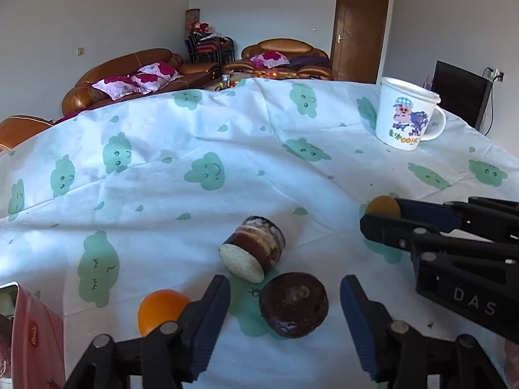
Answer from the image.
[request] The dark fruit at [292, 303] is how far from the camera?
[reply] Approximately 12.2 cm.
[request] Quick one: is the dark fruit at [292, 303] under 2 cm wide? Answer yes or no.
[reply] No.
